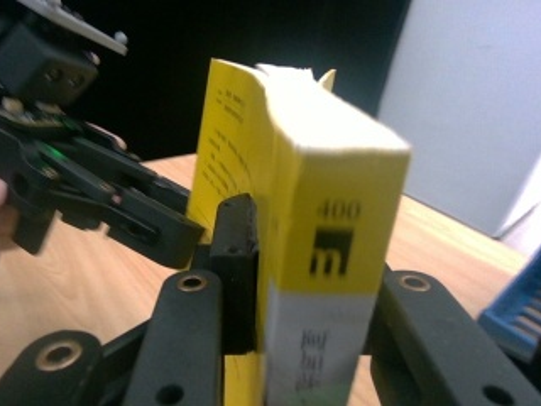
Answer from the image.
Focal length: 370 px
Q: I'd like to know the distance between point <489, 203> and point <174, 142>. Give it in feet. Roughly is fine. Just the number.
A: 5
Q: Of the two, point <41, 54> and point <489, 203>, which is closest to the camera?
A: point <41, 54>
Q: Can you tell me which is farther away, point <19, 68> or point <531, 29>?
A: point <531, 29>
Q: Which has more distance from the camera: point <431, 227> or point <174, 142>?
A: point <174, 142>
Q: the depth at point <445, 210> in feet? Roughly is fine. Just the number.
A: 6
